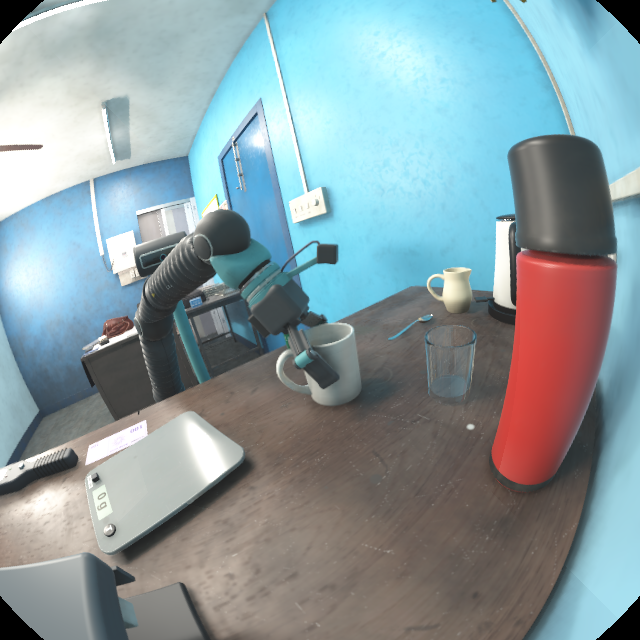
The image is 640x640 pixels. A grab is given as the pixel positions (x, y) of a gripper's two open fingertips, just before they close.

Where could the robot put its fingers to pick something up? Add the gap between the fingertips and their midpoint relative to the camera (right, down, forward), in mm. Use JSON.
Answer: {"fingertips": [[417, 357], [483, 356]], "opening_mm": 85, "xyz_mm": [162, 46, 286]}

